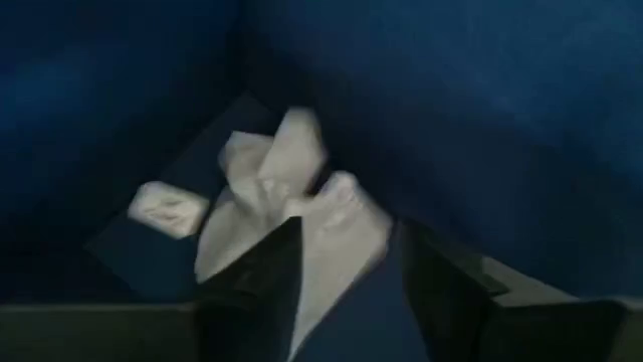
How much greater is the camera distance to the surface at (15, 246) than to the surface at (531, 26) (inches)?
approx. 3.2 inches
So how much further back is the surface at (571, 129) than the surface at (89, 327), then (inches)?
approx. 4.2 inches
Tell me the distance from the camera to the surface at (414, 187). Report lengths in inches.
approx. 9.4 inches
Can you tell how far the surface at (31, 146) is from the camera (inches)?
approx. 6.3 inches
